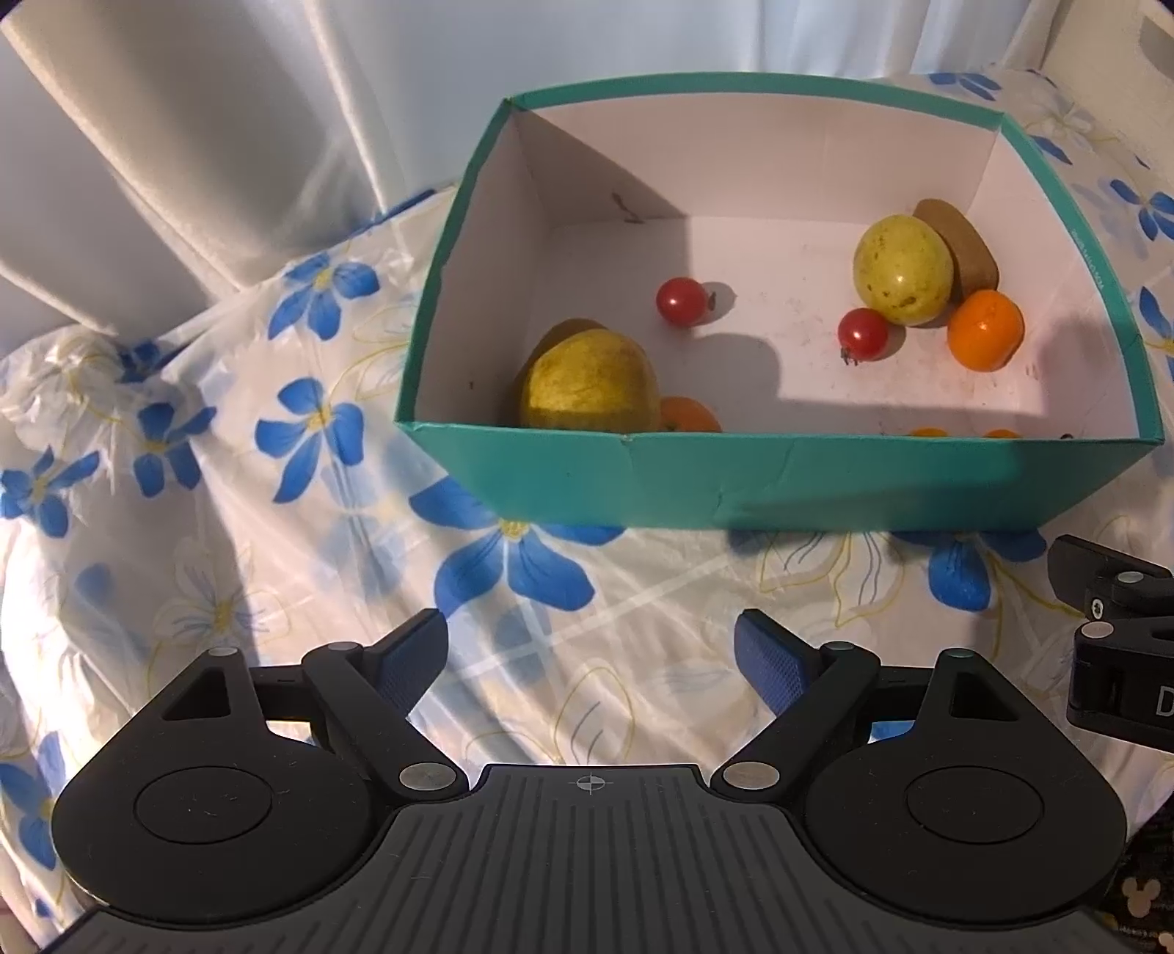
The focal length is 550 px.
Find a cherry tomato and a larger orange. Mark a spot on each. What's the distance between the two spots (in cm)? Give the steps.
Cherry tomato: at (683, 300), depth ≈ 27.2 cm
Larger orange: at (985, 331), depth ≈ 21.6 cm
Offset across the image ≈ 15.3 cm
Depth offset = 27.2 - 21.6 = 5.6 cm
Distance = √(offset across the image² + depth offset²) = √(15.3² + 5.6²) = 16.3 cm
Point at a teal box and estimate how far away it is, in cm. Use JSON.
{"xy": [734, 485], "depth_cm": 18.4}
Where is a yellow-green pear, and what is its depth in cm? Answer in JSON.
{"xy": [588, 381], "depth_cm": 19.7}
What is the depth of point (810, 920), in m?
0.037
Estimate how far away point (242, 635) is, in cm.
28.0
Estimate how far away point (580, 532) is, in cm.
26.2
